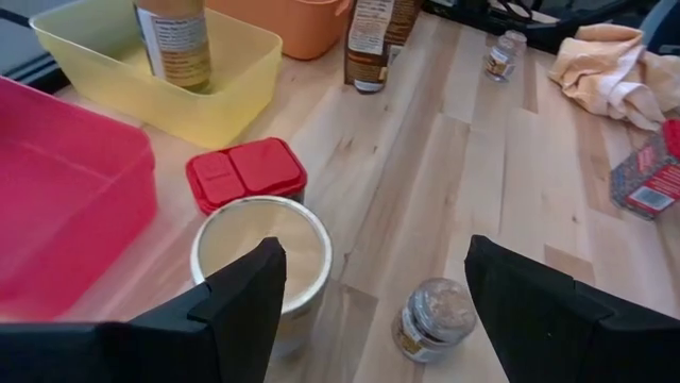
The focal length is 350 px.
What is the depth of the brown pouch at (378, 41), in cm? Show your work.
Physical size: about 6.6 cm
Edges: (347, 32), (401, 49)
Size in pixels = sqrt((401 - 347)^2 + (49 - 32)^2) = 57 px
Distance from the camera = focal length * physical size / size in pixels = 350 * 6.6 / 57 = 40.5 cm
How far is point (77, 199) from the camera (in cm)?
27.0
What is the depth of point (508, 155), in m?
0.40
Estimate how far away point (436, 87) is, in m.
0.47
